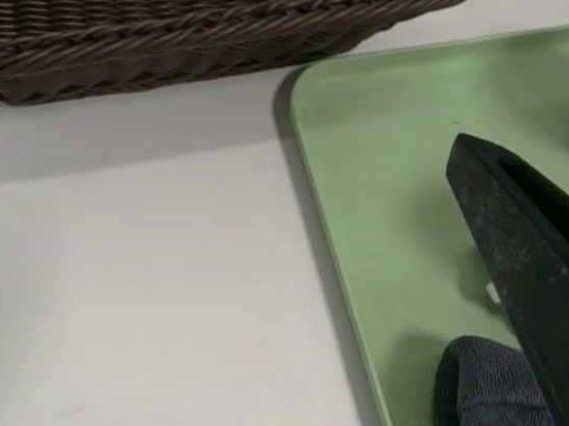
In the depth comparison of the spot at pixel (112,34) and the spot at pixel (214,277), the closer one is the spot at pixel (112,34).
In the depth comparison of the spot at pixel (131,247) and the spot at pixel (450,48), the closer one is the spot at pixel (131,247).
In the depth comparison of the spot at pixel (25,94) and the spot at pixel (563,141), the closer one is the spot at pixel (25,94).
Looking through the camera, the spot at pixel (13,27) is about 38.2 cm away.
The estimated distance from the spot at pixel (25,94) to the spot at pixel (214,277) is 14.9 cm.
